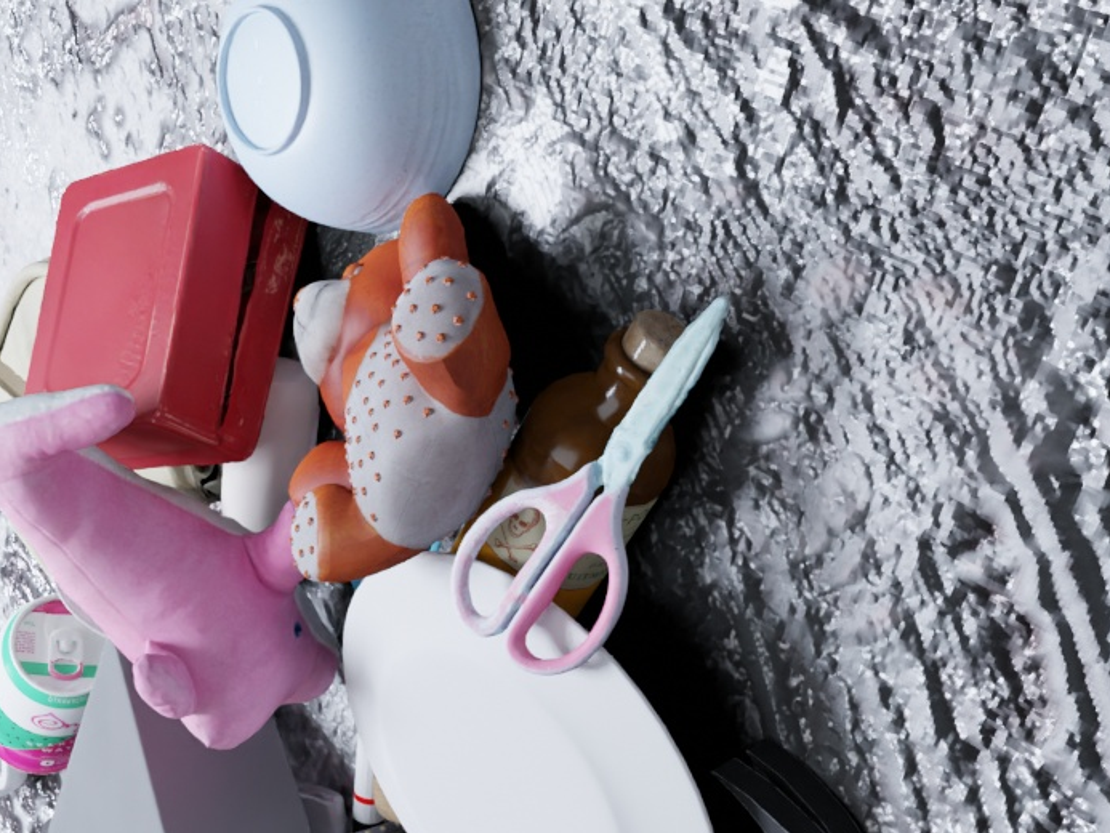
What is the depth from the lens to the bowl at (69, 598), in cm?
87.8
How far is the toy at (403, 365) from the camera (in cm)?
67.0
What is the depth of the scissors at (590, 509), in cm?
58.9
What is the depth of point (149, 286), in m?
0.750
